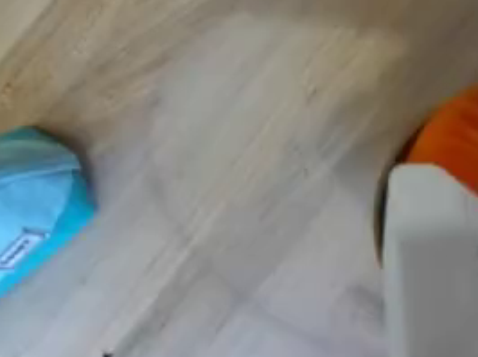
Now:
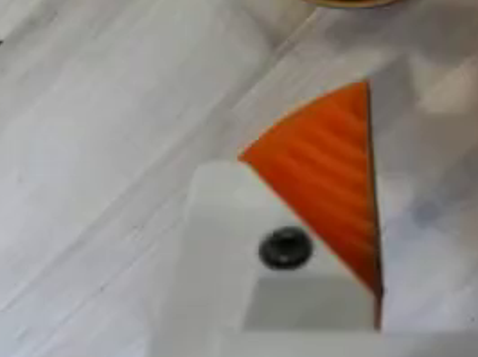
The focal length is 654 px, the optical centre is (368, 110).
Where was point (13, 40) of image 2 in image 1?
[123, 351]
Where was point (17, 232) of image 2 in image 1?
out of view
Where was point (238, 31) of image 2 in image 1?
[363, 320]
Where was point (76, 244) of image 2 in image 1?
out of view
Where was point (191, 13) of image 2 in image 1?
[312, 306]
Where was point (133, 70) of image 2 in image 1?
out of view
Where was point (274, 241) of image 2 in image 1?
on the gripper
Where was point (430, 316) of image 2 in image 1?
out of view
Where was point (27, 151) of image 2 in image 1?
out of view
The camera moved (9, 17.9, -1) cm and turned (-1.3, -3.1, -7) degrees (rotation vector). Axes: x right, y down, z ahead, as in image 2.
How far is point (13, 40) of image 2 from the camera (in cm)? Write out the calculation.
Match in image 1: (123, 351)
Lens distortion: small
Without the rotation = (123, 351) rotated by (1.3, 3.1, 7) degrees = (138, 301)
Parallax in y = 301 - 40 = 261 px
Pixels from centre = 301 - 110 = 191 px
Depth = (focal length · move down - pixels from centre · move ahead) / parallax = (654 · 17.9 - 191 · (-1)) / 261 = (11706.6 - (-191)) / 261 = 11897.6 / 261 = 45.6 cm
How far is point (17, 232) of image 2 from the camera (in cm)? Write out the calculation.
Match in image 1: out of view, so can't triangulate
Estimated depth ≈ 45.8 cm
